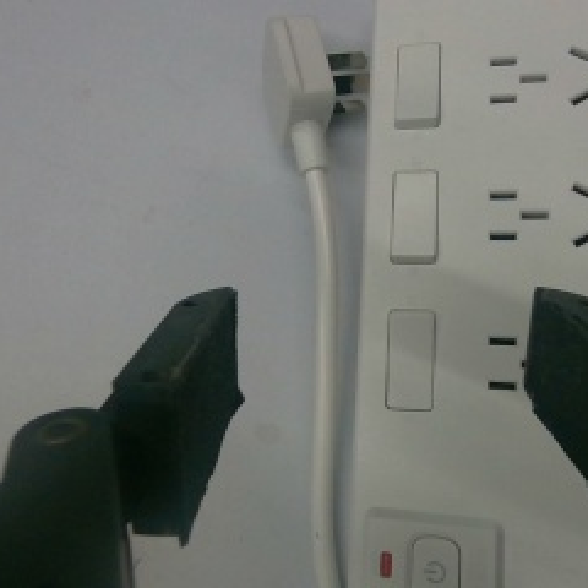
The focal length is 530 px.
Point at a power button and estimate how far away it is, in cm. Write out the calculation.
Position in the image: (434, 550)
Edge pixels: (412, 562), (459, 562)
Size in pixels = 459 − 412 = 47 px
Physical size ≈ 1.2 cm
Distance from the camera = focal length × physical size ÷ size in pixels = 530 × 1.2 ÷ 47 = 13.5 cm
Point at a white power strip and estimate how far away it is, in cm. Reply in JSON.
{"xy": [510, 207], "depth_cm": 15.4}
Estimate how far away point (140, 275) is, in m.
0.209
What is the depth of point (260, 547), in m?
0.182
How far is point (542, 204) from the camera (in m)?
0.152
